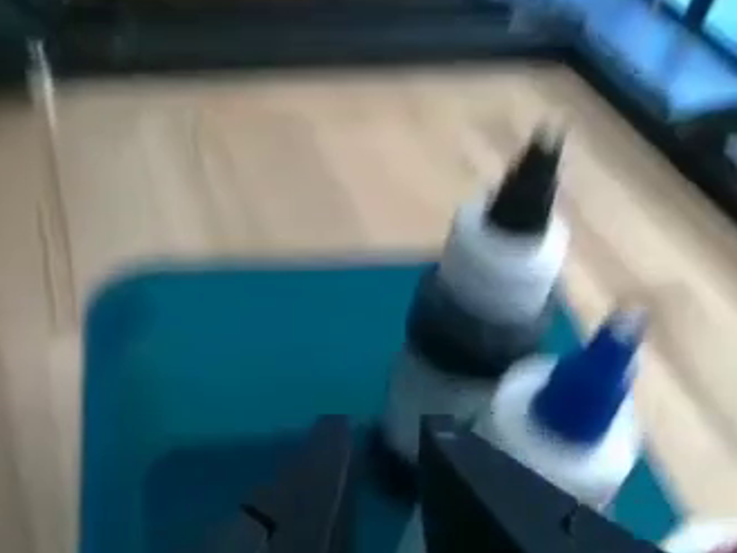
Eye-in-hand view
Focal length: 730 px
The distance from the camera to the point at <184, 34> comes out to 15.4 in.
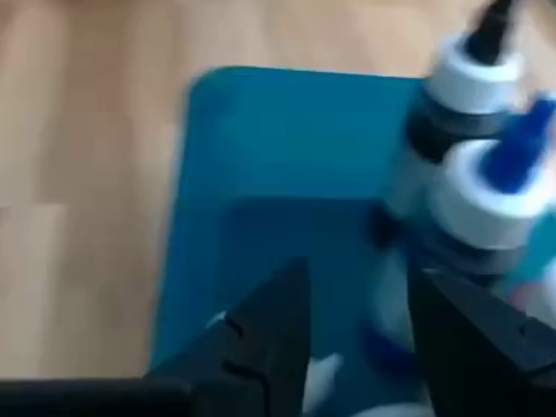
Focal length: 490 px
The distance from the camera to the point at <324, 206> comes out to 9.1 in.
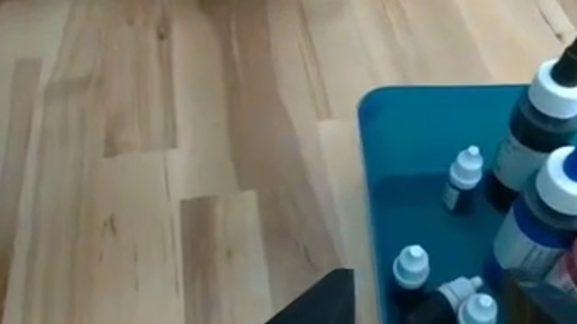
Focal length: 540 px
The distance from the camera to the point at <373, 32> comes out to 16.3 in.
